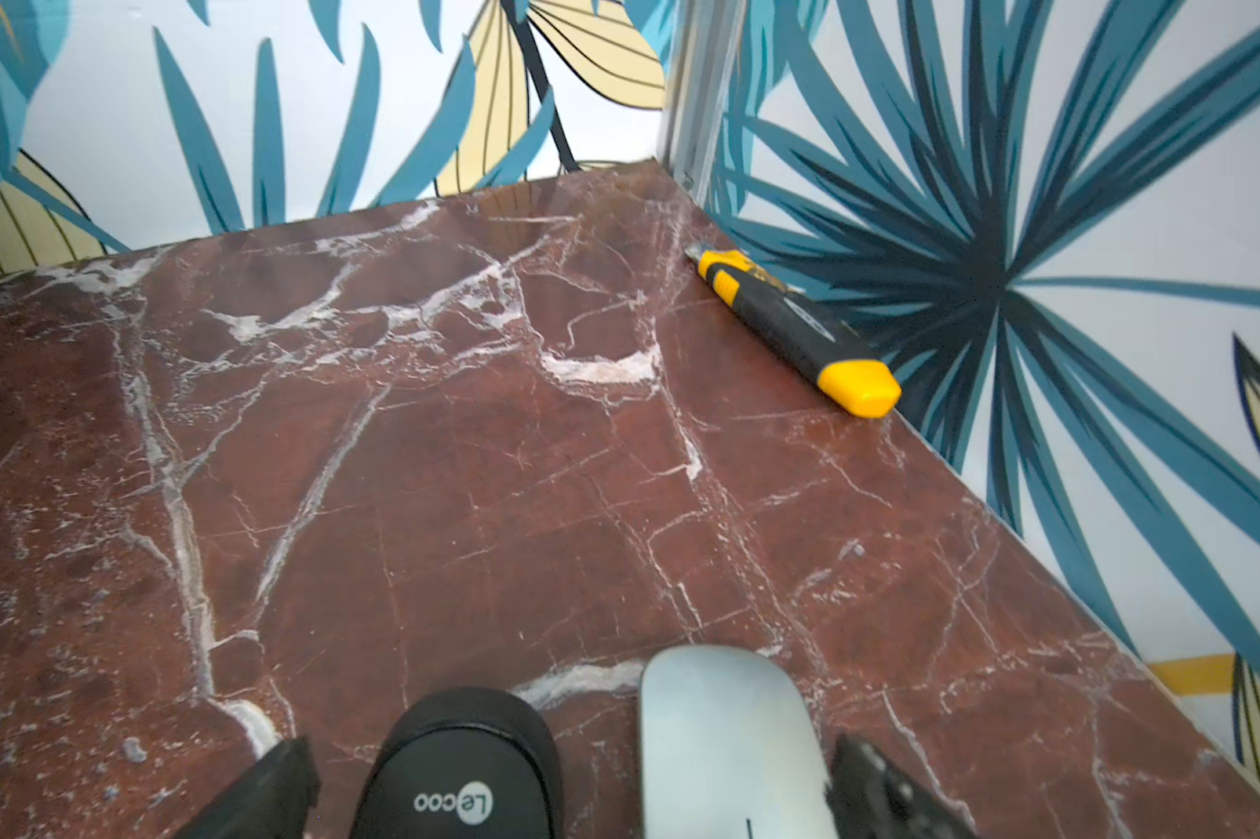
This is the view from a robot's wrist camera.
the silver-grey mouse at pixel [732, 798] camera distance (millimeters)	152
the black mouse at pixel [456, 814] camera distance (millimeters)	142
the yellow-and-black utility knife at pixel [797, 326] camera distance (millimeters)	278
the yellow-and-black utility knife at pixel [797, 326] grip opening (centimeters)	3
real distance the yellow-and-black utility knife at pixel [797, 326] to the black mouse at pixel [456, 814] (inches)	10
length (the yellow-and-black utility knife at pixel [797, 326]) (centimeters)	14
